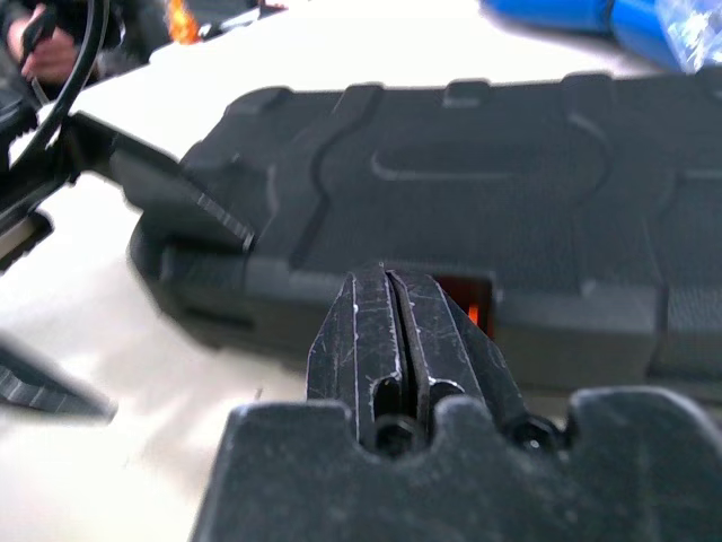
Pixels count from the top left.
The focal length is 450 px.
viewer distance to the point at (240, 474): 1.9 in
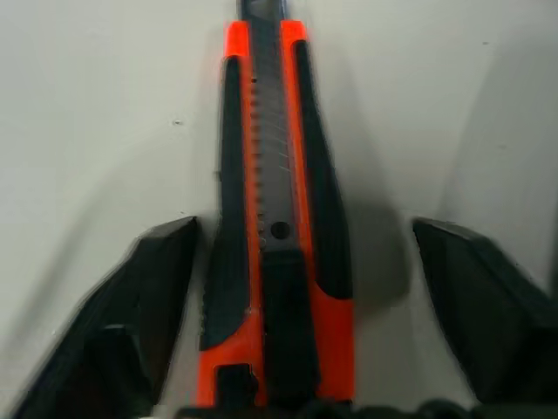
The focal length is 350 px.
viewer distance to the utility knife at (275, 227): 3.4 in
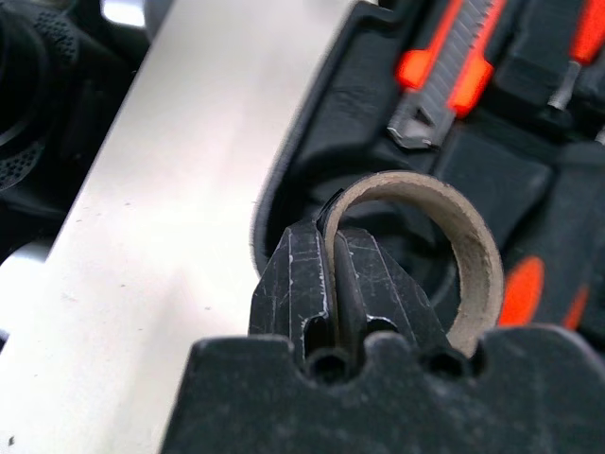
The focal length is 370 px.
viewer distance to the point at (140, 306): 5.3 in
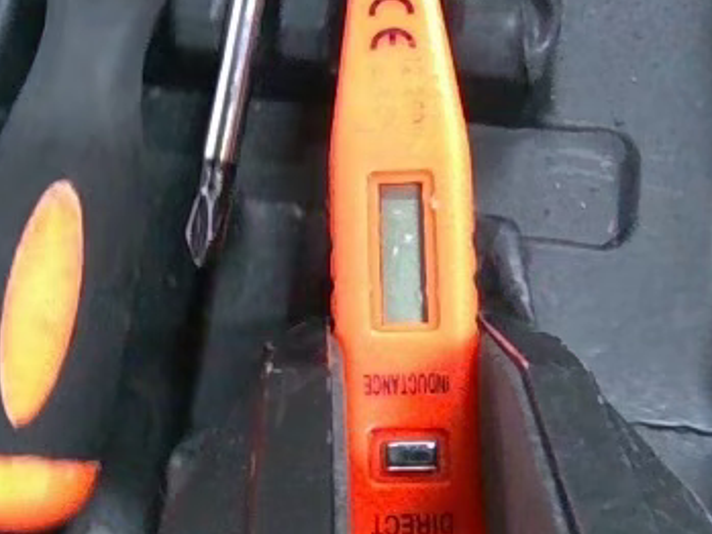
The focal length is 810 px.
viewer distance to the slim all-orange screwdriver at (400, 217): 3.5 in
